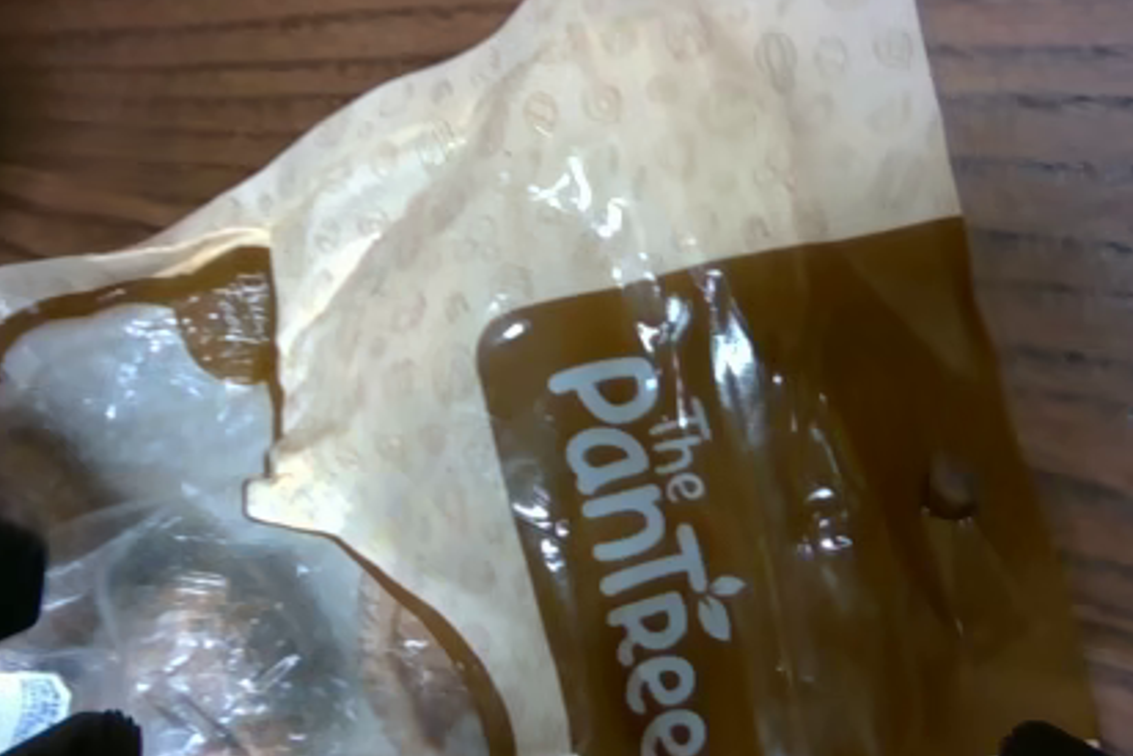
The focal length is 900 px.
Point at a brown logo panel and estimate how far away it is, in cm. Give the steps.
Location: (798, 526)
Edges: (534, 589), (1028, 468)
Apparent size = sqrt((1028 - 534)^2 + (589 - 468)^2) = 509 px
True size: about 7.0 cm
Depth = focal length * true size / apparent size = 900 * 7.0 / 509 = 12.4 cm
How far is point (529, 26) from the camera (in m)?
0.13
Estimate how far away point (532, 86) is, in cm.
13.2
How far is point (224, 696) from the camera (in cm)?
15.0
